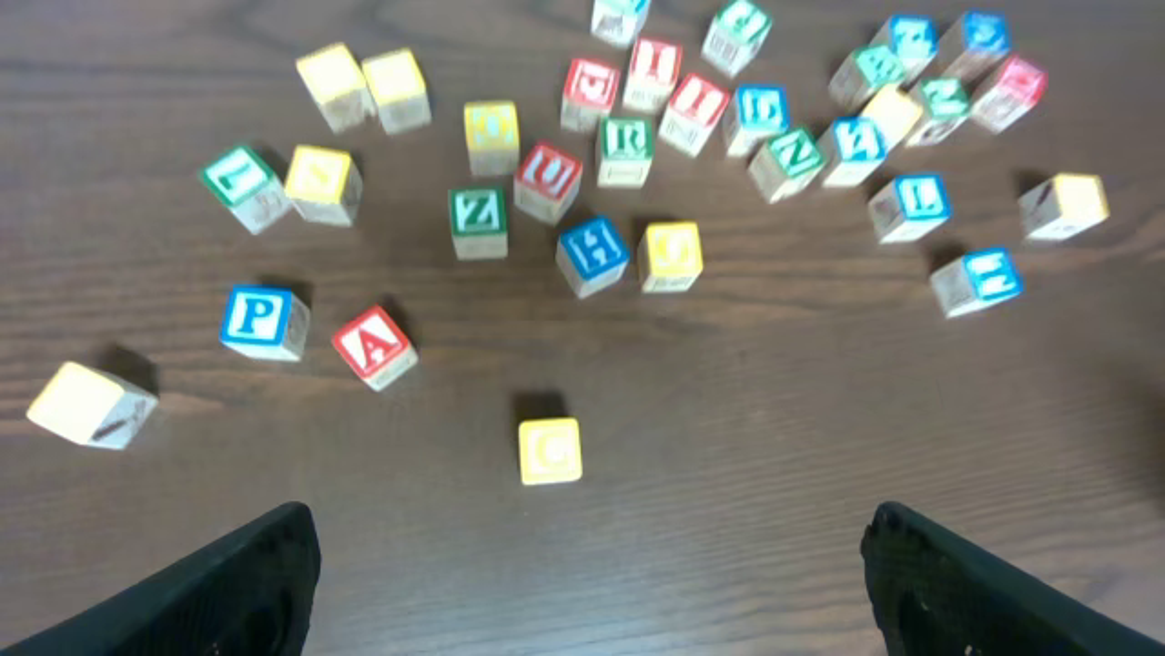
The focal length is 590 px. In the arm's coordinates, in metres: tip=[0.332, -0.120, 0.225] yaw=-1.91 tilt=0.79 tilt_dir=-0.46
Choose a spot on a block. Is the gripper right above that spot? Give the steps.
Block: pixel (91, 407)
Going straight down, the gripper lands at: (526, 531)
Error right in the picture ≈ -0.208 m
Error up in the picture ≈ 0.051 m
Picture right, in the arm's axes = (cos(yaw), sin(yaw)) = (cos(-1.91), sin(-1.91)) = (-0.333, -0.943)
Picture up, in the arm's axes = (-sin(yaw), cos(yaw)) = (0.943, -0.333)
Move = error right × picture right + error up × picture up = -0.208 × (-0.333, -0.943) + 0.051 × (0.943, -0.333) = (0.117, 0.179) m
New position = tip + move = (0.332, -0.120) + (0.117, 0.179) = (0.449, 0.059) m
Distance to move = √(0.117² + 0.179²) = 0.214 m
Lined up (within 0.02 m)? 0.214 ≥ 0.02, so no
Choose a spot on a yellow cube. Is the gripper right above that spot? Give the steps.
Yellow cube: pixel (548, 436)
Going straight down, the gripper lands at: (526, 531)
Error right in the picture ≈ 0.007 m
Error up in the picture ≈ 0.045 m
Picture right, in the arm's axes = (cos(yaw), sin(yaw)) = (cos(-1.91), sin(-1.91)) = (-0.333, -0.943)
Picture up, in the arm's axes = (-sin(yaw), cos(yaw)) = (0.943, -0.333)
Move = error right × picture right + error up × picture up = 0.007 × (-0.333, -0.943) + 0.045 × (0.943, -0.333) = (0.040, -0.022) m
New position = tip + move = (0.332, -0.120) + (0.040, -0.022) = (0.372, -0.142) m
Distance to move = √(0.040² + (-0.022)²) = 0.046 m
Lined up (within 0.02 m)? 0.046 ≥ 0.02, so no
